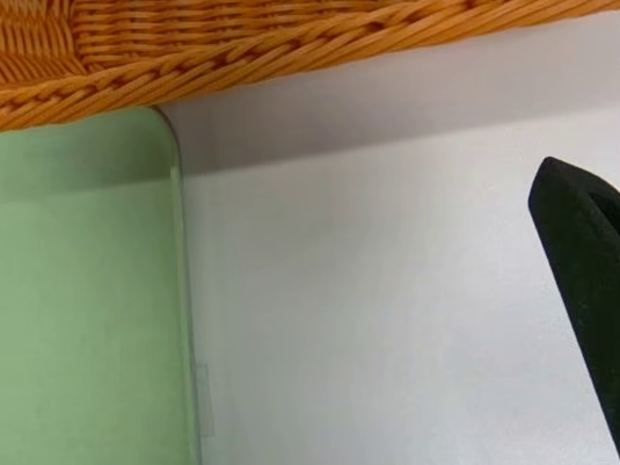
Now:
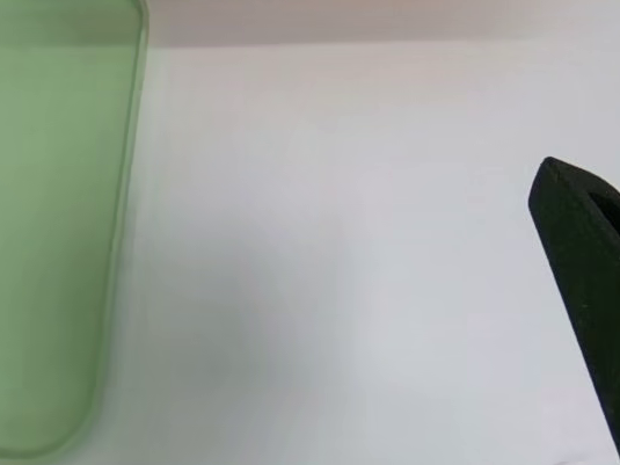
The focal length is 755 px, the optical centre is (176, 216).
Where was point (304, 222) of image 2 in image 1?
[412, 392]
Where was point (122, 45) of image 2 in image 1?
[155, 181]
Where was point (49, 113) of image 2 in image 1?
[88, 279]
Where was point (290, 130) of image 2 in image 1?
[376, 269]
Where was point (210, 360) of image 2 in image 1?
out of view
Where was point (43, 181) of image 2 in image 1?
[98, 368]
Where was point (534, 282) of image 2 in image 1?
out of view
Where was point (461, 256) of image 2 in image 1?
out of view
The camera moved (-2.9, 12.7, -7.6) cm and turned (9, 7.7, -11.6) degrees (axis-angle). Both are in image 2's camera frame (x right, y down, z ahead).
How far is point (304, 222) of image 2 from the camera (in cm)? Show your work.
Same point in image 1: (412, 392)
Lens distortion: small
Without the rotation = (412, 392) rotated by (-9, -7.7, 11.6) degrees = (262, 551)
Parallax in y = 551 - 222 = 329 px
Pixels from centre = 551 - 216 = 335 px
Depth = (focal length * move down - pixels from centre * move ahead) / parallax = (755 * 12.7 - 335 * (-7.6)) / 329 = (9588.5 - (-2546)) / 329 = 12134.5 / 329 = 36.9 cm
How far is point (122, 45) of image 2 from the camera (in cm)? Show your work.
Same point in image 1: (155, 181)
Lens distortion: small
Without the rotation = (155, 181) rotated by (-9, -7.7, 11.6) degrees = (48, 286)
Parallax in y = 286 - 45 = 241 px
Pixels from centre = 286 - 216 = 70 px
Depth = (focal length * move down - pixels from centre * move ahead) / parallax = (755 * 12.7 - 70 * (-7.6)) / 241 = (9588.5 - (-532)) / 241 = 10120.5 / 241 = 42.0 cm
